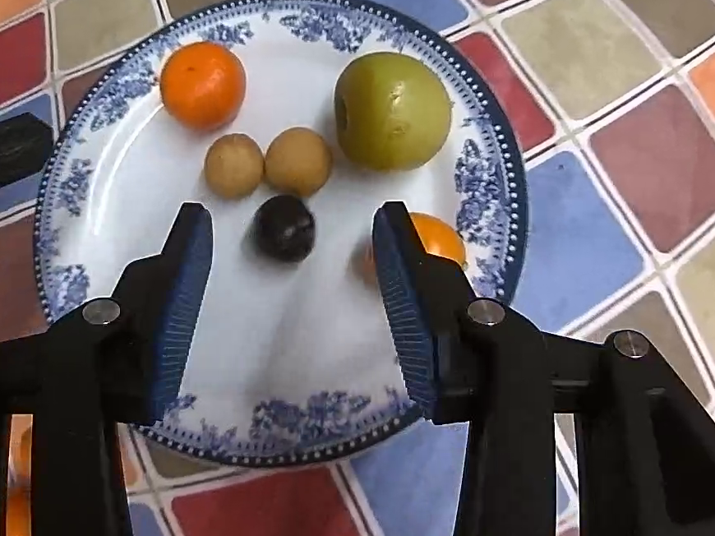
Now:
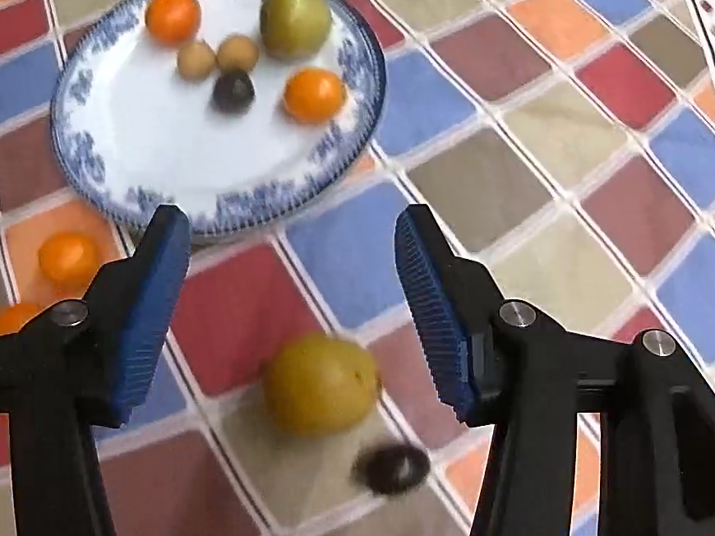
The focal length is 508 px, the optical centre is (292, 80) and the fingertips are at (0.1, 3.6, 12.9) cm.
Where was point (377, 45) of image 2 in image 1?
[516, 151]
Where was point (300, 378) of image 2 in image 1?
out of view
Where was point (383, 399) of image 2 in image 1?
out of view
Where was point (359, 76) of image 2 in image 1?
[487, 213]
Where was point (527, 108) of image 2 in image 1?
[704, 257]
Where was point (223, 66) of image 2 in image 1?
[273, 181]
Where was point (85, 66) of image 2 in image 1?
[80, 153]
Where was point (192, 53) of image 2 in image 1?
[227, 152]
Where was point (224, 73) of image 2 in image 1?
[276, 194]
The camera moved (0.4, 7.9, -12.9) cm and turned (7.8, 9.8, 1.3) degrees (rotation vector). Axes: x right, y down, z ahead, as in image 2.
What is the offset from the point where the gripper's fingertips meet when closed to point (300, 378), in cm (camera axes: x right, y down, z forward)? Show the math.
Match in image 1: out of view, so can't triangulate
Depth ≈ 17.5 cm
Right of the camera ≈ 0.3 cm
Down from the camera ≈ 11.7 cm
From the fingertips = (right, down, depth) - fingertips = (0.3, 11.7, 17.5) - (0.1, 3.6, 12.9) = (0.2, 8.1, 4.6) cm
Is that point where the fingertips would close? no
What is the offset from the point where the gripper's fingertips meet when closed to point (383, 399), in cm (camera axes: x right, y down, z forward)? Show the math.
Match in image 1: out of view, so can't triangulate
Depth ≈ 20.1 cm
Right of the camera ≈ 4.3 cm
Down from the camera ≈ 14.9 cm
From the fingertips = (right, down, depth) - fingertips = (4.3, 14.9, 20.1) - (0.1, 3.6, 12.9) = (4.2, 11.3, 7.2) cm
Is that point where the fingertips would close? no
